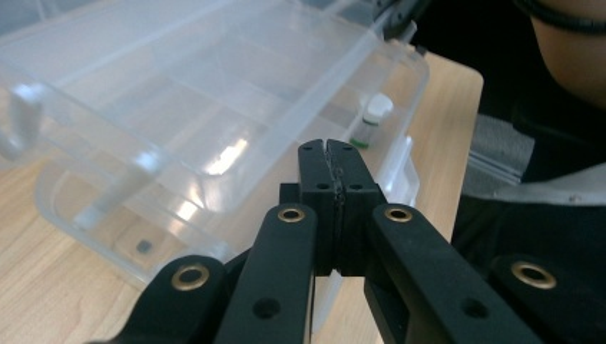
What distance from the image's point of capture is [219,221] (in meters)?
0.29

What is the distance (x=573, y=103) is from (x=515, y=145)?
1.15 metres

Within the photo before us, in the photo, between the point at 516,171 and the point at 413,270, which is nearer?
the point at 413,270

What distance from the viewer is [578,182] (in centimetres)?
33.0

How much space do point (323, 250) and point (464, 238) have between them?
322 mm

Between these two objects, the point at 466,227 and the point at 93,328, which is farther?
the point at 466,227

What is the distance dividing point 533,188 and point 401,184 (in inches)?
8.70

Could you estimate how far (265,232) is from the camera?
0.229 ft

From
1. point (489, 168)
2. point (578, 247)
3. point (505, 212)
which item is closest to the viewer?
point (578, 247)

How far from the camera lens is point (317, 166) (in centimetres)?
10.1

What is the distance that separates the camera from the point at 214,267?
6.2 cm

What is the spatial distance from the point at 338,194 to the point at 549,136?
1.472ft

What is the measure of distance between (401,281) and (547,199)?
373 mm

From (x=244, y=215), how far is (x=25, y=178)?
0.21m

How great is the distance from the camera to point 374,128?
35.6cm

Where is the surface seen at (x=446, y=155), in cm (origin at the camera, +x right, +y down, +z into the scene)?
(18.2, -2.1, 39.5)

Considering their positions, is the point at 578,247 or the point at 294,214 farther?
the point at 578,247

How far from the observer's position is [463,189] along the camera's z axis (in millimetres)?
1208

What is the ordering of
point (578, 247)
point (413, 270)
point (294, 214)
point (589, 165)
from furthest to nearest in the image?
point (589, 165)
point (578, 247)
point (294, 214)
point (413, 270)

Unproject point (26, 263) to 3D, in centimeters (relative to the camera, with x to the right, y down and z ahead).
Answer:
(-22.3, 7.3, 24.8)

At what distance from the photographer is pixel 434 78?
1.643 ft

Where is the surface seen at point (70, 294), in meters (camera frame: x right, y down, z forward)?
(-0.180, 0.095, 0.239)

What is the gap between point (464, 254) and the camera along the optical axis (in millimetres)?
333
